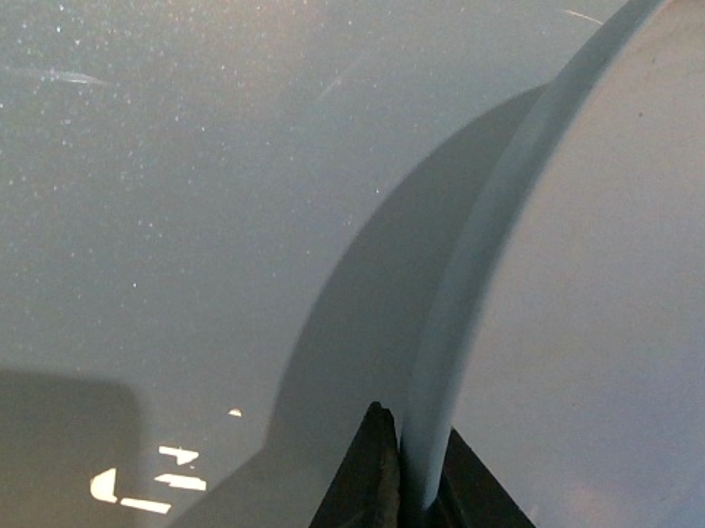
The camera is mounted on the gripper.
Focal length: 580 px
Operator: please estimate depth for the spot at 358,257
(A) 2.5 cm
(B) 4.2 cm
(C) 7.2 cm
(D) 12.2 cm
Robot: D
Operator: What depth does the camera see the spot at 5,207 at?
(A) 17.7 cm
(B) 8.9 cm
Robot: B
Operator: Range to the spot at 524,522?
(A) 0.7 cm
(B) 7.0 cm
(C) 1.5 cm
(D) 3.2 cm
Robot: B
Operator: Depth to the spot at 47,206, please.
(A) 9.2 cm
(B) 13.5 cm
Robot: A
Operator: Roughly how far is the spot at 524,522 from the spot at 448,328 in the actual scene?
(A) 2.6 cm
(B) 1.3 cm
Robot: A
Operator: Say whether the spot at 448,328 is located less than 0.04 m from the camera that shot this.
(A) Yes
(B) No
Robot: B
